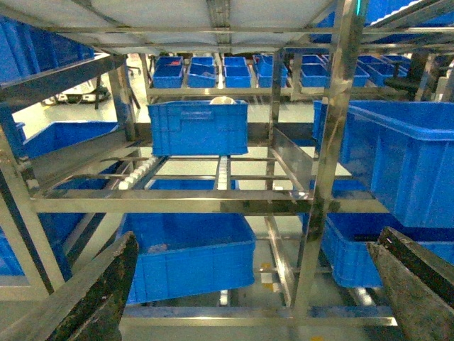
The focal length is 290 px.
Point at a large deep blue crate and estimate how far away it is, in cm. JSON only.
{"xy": [188, 127], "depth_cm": 90.1}
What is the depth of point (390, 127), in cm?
50.9
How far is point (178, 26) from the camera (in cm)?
67.2
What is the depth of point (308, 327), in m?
1.109
